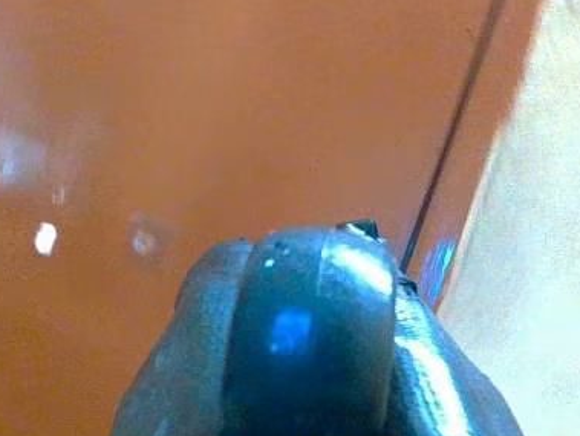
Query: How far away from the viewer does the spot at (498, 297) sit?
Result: 53.4 centimeters
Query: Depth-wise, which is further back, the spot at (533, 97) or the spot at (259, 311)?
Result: the spot at (533, 97)
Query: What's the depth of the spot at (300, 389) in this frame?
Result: 5.8 centimeters
